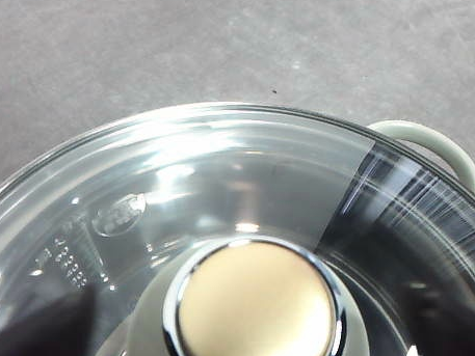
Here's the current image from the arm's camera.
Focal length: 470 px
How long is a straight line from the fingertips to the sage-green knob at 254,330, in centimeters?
About 1.7 cm.
